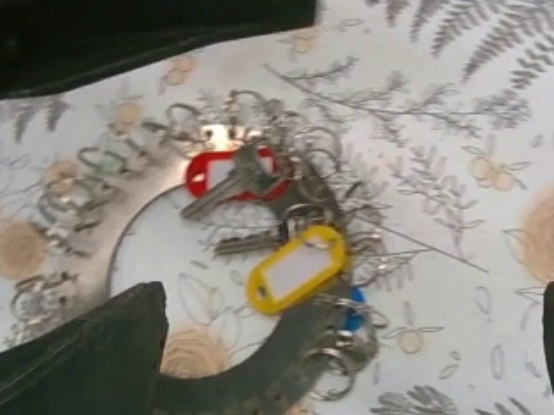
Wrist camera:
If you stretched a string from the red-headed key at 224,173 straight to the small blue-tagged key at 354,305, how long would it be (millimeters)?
85 millimeters
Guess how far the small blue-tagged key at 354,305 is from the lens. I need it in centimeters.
28.3 centimeters
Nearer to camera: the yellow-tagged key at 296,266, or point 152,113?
The yellow-tagged key at 296,266
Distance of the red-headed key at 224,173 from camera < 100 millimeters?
No
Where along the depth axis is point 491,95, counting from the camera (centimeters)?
28.6 centimeters
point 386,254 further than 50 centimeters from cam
No
